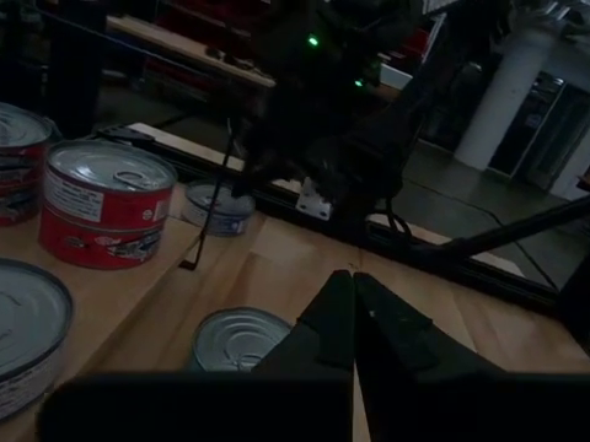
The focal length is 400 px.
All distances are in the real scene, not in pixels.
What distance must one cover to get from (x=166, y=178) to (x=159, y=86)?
4.33 meters

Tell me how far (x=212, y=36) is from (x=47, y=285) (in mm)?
3520

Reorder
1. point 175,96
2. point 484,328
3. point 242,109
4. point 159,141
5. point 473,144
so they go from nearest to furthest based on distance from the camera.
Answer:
point 242,109
point 484,328
point 159,141
point 175,96
point 473,144

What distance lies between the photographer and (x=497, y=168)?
15.801 feet

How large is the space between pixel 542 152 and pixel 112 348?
5.29 meters

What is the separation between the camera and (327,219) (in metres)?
0.57

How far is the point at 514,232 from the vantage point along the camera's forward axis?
53.9 centimetres

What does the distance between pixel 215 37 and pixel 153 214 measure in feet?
11.25

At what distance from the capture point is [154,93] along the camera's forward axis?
158.76 inches

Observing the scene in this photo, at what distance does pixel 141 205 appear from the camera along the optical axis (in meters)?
0.28

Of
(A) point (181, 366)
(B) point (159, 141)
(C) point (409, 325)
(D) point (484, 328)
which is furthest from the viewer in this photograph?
(B) point (159, 141)

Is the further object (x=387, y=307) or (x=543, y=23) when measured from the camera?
(x=543, y=23)

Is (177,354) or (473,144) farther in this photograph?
(473,144)

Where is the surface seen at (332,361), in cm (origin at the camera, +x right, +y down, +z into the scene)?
(0.6, 2.1, 6.0)

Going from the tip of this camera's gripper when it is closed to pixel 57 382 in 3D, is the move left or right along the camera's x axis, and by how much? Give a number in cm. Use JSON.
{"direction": "left", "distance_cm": 13.8}

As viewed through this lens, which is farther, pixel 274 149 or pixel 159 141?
pixel 159 141

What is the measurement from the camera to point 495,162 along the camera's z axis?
4.75m

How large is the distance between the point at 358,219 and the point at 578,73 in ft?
16.71

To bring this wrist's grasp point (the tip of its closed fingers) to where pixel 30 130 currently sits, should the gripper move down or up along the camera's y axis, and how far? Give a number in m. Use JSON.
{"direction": "up", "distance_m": 0.087}

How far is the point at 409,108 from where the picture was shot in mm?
522

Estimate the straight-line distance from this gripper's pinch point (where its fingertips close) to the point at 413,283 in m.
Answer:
0.45

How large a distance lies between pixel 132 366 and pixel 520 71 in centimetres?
519.9

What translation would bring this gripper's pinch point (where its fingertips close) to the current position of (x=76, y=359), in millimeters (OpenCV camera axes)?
(-136, 55, 114)

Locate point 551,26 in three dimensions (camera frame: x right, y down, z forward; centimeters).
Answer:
(284.4, -216.6, 421.3)

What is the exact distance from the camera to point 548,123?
4437 mm

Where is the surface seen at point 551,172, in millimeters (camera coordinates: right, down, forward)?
(3060, -581, 4532)

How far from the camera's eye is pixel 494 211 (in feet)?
12.42
